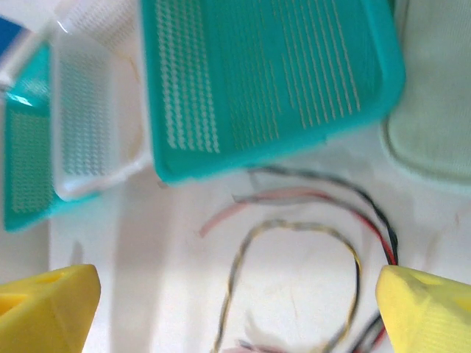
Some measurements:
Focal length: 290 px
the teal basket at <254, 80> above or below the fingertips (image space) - Above
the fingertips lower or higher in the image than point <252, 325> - Higher
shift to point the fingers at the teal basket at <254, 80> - Right 22 mm; up 13 mm
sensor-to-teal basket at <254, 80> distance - 389 mm
